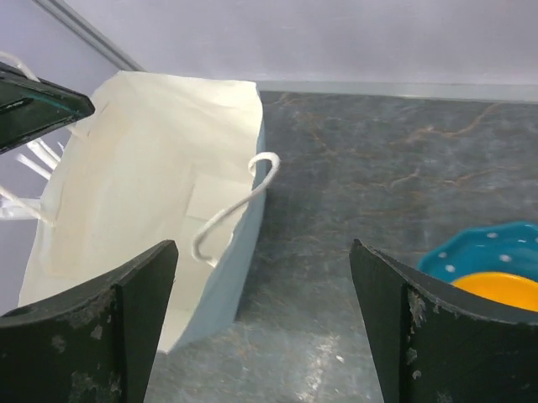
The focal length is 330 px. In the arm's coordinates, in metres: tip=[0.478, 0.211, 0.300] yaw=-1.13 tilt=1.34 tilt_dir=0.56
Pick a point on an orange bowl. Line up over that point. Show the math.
Orange bowl: at (507, 289)
Where the gripper would land: (380, 313)
Gap right in the image ~ 0.118 m
Gap up in the image ~ 0.005 m
Image right, in the arm's axes = (cos(yaw), sin(yaw)) = (cos(-1.13), sin(-1.13)) = (0.427, -0.904)
Image up, in the arm's axes = (-sin(yaw), cos(yaw)) = (0.904, 0.427)
Move = gap right * image right + gap up * image up = 0.118 * (0.427, -0.904) + 0.005 * (0.904, 0.427) = (0.055, -0.105) m
New position = tip + move = (0.478, 0.211) + (0.055, -0.105) = (0.533, 0.106) m
Length of the move = sqrt(0.055**2 + (-0.105)**2) = 0.119 m
Already lined up (within 0.02 m)? 0.119 >= 0.02, so no
